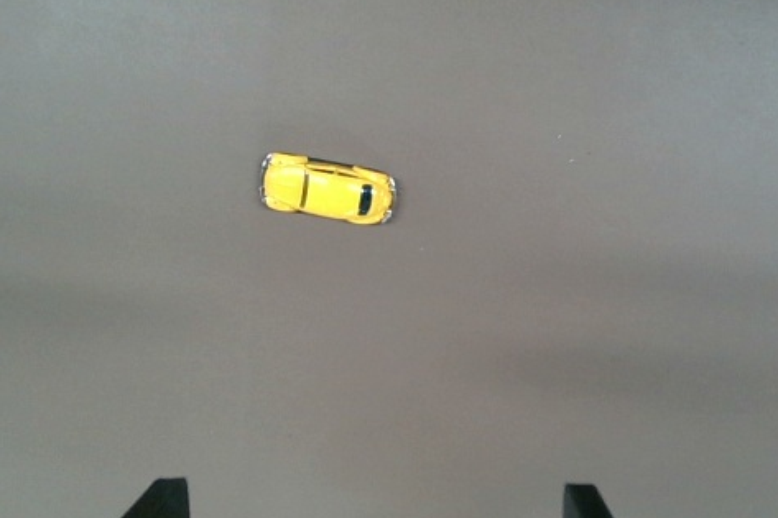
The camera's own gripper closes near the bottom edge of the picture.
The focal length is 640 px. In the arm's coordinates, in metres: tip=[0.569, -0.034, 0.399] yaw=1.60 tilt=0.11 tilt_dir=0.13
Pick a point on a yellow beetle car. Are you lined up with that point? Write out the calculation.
Yellow beetle car: at (300, 185)
Spot straight below the gripper: (401, 233)
Offset right in the image: about -0.080 m
Offset up in the image: about 0.045 m
Image right, in the arm's axes = (cos(yaw), sin(yaw)) = (cos(1.60), sin(1.60)) = (-0.029, 1.000)
Image up, in the arm's axes = (-sin(yaw), cos(yaw)) = (-1.000, -0.029)
Move = offset right * image right + offset up * image up = -0.080 * (-0.029, 1.000) + 0.045 * (-1.000, -0.029) = (-0.043, -0.081) m
New position = tip + move = (0.569, -0.034) + (-0.043, -0.081) = (0.526, -0.115) m
Distance to move = sqrt((-0.043)^2 + (-0.081)^2) = 0.092 m
Lined up (within 0.02 m)? 0.092 >= 0.02, so no
